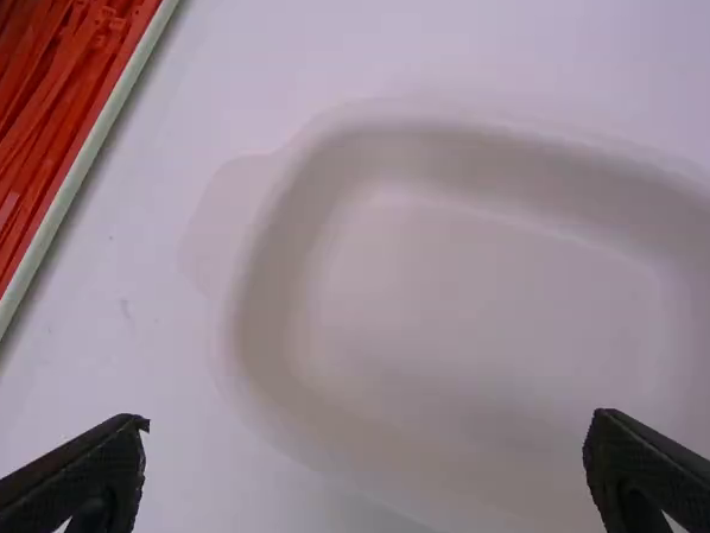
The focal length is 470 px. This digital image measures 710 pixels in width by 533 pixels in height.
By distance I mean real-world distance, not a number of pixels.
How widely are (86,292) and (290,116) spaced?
0.137 meters

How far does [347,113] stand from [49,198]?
0.541 ft

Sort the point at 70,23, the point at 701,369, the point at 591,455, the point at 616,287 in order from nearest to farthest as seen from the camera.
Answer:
the point at 591,455 < the point at 701,369 < the point at 616,287 < the point at 70,23

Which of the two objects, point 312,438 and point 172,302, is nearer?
point 312,438

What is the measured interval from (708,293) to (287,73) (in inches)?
8.84

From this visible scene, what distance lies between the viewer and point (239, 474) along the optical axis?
0.641 ft

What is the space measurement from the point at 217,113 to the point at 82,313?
0.412 ft

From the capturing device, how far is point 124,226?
24.4 cm

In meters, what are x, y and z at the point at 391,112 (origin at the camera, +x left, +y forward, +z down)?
(-0.015, 0.192, -0.064)

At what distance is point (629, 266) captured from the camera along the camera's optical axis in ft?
0.621

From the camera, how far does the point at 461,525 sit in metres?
0.169

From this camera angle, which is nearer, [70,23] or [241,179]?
[241,179]

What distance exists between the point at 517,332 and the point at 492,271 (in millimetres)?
28

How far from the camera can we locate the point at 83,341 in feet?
0.745

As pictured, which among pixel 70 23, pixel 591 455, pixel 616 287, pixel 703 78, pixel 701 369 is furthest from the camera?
pixel 70 23

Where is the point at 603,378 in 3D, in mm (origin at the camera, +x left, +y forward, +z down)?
(-98, 179, 44)

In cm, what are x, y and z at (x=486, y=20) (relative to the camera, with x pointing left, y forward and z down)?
(-7.1, 24.7, -13.2)

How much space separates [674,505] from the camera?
6.8 cm

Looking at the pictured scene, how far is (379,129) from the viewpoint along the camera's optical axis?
195mm

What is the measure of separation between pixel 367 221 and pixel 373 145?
35 mm

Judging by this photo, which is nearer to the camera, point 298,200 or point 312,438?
point 312,438

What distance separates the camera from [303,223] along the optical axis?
0.204 m

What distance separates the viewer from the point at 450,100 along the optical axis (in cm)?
23.5
